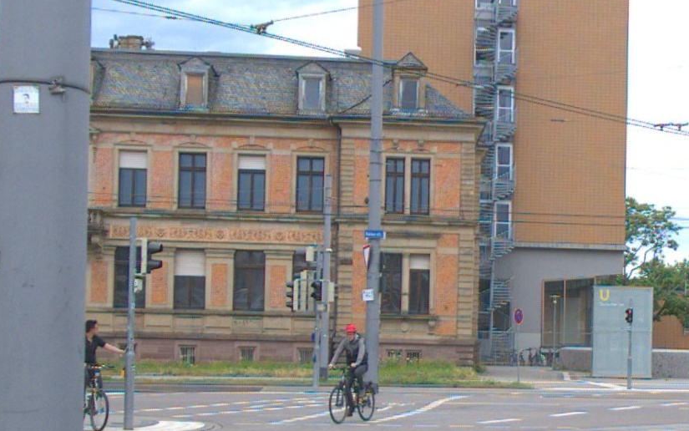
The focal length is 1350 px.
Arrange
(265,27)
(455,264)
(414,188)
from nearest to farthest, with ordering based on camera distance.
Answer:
1. (265,27)
2. (455,264)
3. (414,188)

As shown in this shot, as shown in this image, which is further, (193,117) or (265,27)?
(193,117)

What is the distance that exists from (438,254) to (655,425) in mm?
34727

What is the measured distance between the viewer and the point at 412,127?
60783 mm

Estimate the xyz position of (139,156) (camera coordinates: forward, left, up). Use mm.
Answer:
(62152, 9067, 2463)

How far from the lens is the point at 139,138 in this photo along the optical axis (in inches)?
2441

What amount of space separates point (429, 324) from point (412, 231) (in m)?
4.03

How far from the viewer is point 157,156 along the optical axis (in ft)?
203

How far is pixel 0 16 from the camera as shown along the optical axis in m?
5.28

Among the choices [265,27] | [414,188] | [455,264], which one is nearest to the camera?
[265,27]

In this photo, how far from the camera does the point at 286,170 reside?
203ft

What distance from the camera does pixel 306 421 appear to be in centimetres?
2745

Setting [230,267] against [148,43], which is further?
[148,43]

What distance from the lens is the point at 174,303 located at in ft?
202

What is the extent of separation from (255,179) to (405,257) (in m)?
10.9

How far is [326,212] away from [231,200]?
13.9 feet

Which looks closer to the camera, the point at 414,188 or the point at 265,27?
the point at 265,27

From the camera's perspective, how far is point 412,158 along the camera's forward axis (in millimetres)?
60905

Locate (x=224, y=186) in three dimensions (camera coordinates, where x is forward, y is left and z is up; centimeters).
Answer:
(6174, 532, 120)

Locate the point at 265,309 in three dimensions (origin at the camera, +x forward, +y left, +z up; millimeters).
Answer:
(61222, 3498, -4009)

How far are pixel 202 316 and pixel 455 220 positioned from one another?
1202 cm

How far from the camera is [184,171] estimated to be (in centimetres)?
6207

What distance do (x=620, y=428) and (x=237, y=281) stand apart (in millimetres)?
44330
